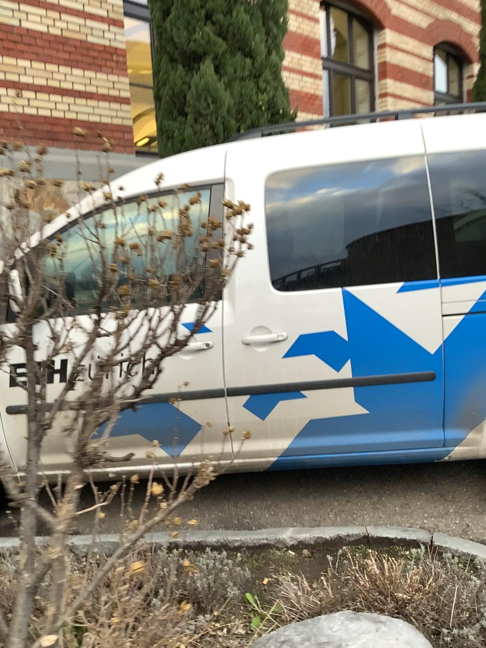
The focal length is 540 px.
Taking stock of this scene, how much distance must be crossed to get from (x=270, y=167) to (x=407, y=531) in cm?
165

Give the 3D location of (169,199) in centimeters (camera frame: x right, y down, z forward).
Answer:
(-16, -26, 119)

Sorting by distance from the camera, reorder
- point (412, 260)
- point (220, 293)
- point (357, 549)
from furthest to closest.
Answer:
point (412, 260) > point (357, 549) > point (220, 293)

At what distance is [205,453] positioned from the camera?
1.22 m

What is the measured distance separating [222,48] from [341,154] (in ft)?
8.40

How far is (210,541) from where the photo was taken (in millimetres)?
2035

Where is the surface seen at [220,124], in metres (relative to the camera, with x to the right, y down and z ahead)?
(-0.18, -1.56, 4.34)

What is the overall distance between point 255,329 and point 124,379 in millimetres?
1276

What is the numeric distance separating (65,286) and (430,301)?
1.59m

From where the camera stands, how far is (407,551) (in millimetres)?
2068

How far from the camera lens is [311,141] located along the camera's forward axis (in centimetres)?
238

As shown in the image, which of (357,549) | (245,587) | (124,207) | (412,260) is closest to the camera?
(124,207)

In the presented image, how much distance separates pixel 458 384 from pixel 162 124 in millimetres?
3404

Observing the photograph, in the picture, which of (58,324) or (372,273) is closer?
(58,324)

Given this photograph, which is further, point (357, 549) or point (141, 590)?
point (357, 549)

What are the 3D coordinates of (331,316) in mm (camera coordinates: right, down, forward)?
(384, -2, 2305)

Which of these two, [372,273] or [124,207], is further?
[372,273]

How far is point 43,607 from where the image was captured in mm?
1324

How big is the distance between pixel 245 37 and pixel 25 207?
395 cm

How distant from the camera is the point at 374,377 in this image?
233cm

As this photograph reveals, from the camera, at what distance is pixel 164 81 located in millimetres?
4480

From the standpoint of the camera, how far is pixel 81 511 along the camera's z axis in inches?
43.2

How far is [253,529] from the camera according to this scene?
7.50 ft
